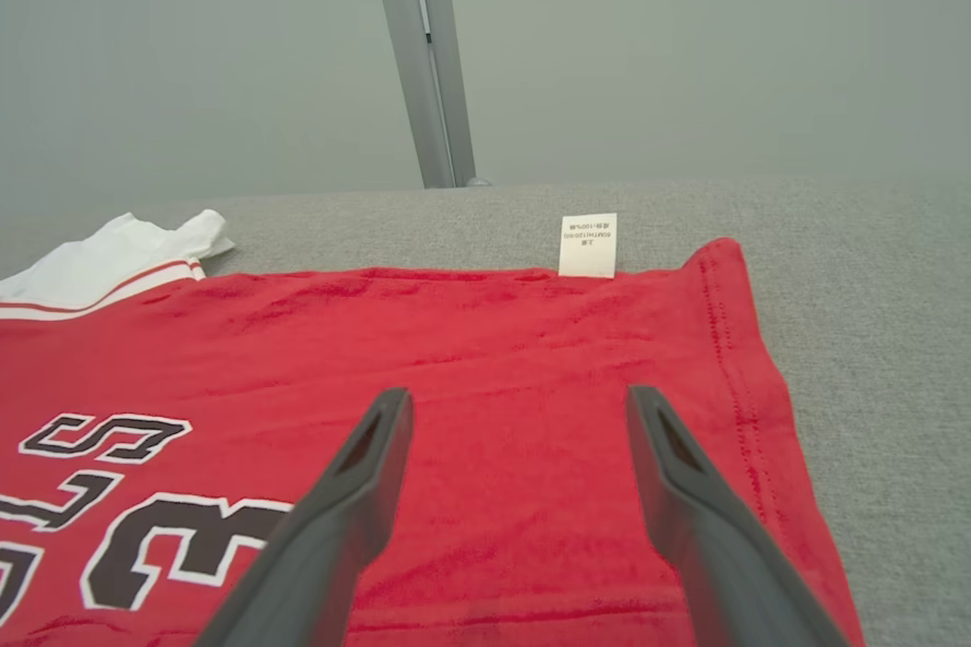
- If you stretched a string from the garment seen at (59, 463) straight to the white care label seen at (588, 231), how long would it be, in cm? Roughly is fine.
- Roughly 24 centimetres
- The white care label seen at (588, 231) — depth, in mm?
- Roughly 256 millimetres
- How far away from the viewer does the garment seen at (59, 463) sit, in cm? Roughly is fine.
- Roughly 20 centimetres
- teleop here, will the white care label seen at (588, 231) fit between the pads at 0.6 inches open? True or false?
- False
